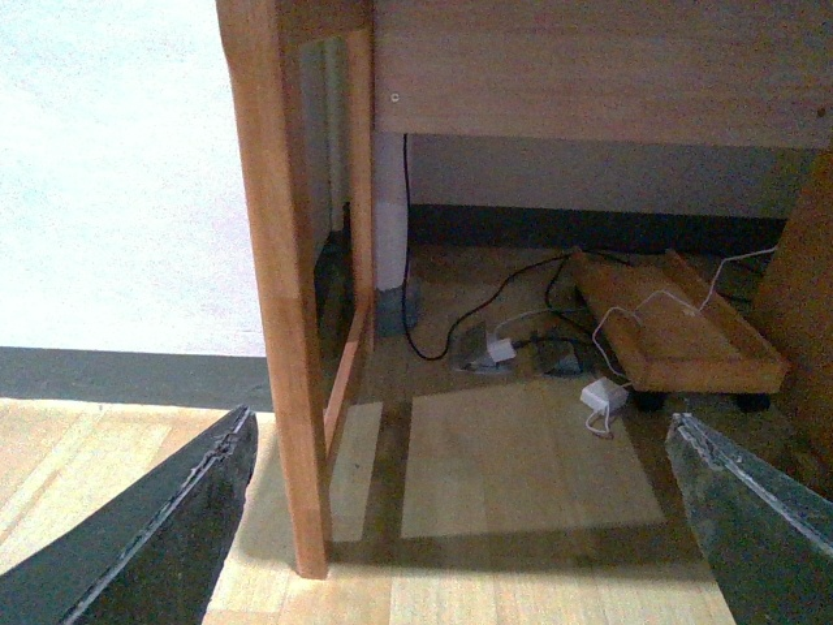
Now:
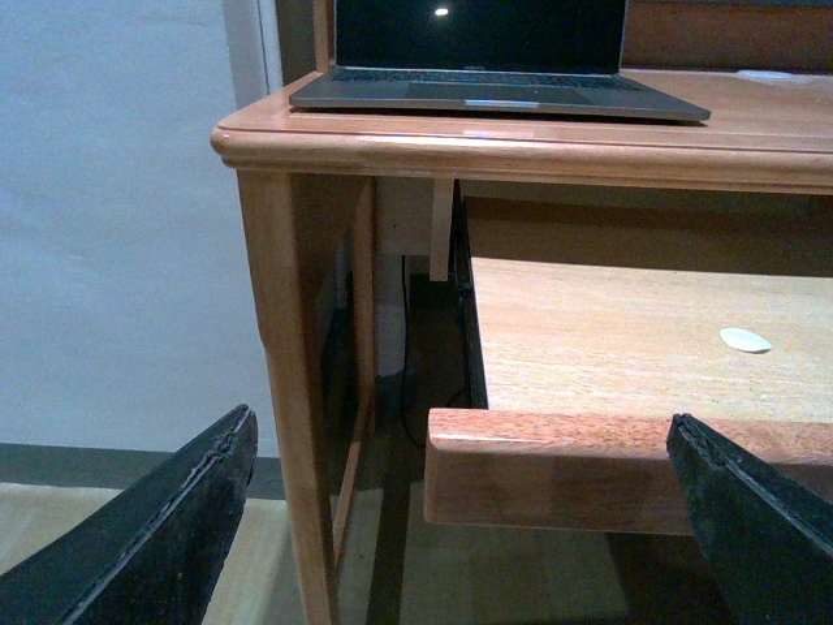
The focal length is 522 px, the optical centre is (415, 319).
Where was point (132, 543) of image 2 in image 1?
on the gripper
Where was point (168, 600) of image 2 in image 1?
on the gripper
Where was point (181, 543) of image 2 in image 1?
on the gripper
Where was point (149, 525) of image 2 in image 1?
on the gripper
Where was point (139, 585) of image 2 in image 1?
on the gripper
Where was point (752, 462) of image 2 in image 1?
on the gripper
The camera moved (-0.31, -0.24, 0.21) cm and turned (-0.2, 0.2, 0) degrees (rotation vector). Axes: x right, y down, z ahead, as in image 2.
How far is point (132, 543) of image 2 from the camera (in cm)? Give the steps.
In image 1: it moves with the camera, so can't triangulate
Depth by eye ≈ 6.4 cm
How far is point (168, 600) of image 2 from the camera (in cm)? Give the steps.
In image 1: it moves with the camera, so can't triangulate
Depth by eye ≈ 7.2 cm
